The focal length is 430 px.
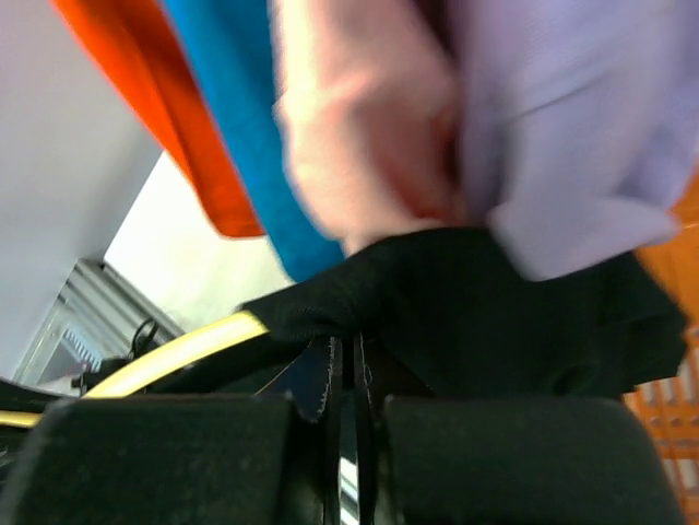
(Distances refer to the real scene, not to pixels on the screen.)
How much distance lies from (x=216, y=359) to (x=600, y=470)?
13.4 centimetres

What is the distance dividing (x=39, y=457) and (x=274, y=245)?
0.20m

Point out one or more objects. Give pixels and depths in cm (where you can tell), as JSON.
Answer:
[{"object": "black t-shirt", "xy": [492, 318], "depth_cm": 15.9}, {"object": "yellow hanger", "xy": [175, 356]}]

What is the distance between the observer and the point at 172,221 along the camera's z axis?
0.67m

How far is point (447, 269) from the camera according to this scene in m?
0.14

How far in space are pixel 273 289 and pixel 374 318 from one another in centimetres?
46.7

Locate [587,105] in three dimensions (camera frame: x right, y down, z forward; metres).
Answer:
(0.055, -0.038, 0.100)

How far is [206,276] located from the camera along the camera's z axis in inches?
24.78

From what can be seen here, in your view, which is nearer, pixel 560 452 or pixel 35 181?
pixel 560 452

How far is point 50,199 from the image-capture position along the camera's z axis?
25.42 inches

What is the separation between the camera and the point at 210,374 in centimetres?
15.4

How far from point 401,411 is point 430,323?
0.385 ft

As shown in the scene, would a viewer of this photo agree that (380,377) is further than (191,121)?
No

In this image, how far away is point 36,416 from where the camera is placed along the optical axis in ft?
0.60

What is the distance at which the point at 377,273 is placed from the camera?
0.416 ft

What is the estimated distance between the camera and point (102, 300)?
69.9 cm

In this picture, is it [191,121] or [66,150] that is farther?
[66,150]

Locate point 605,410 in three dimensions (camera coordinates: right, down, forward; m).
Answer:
(0.020, 0.011, 0.033)
